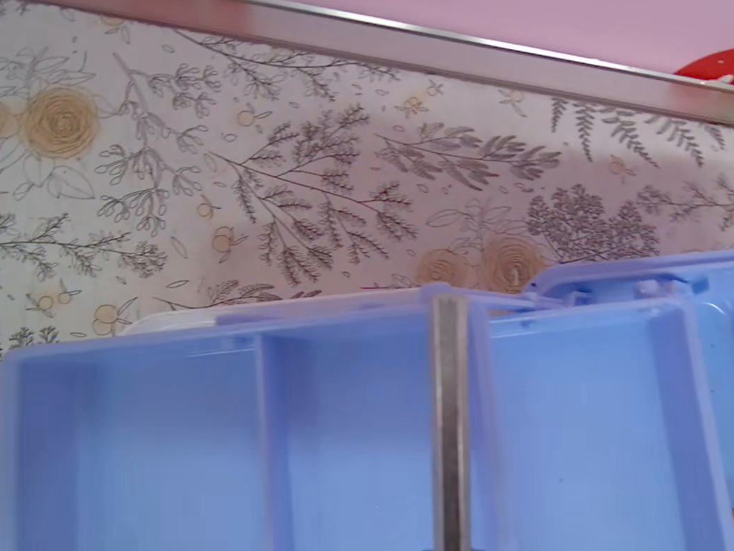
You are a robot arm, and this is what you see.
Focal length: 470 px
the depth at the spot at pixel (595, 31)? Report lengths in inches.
About 11.2 inches.
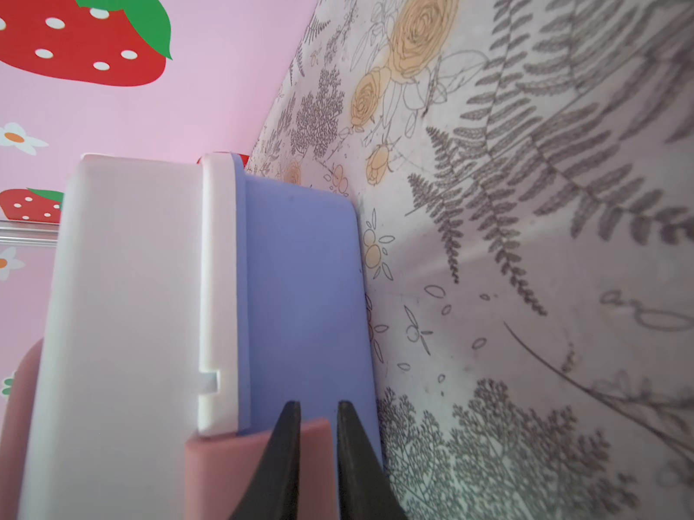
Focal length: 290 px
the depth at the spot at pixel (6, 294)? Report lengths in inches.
About 19.5 inches.
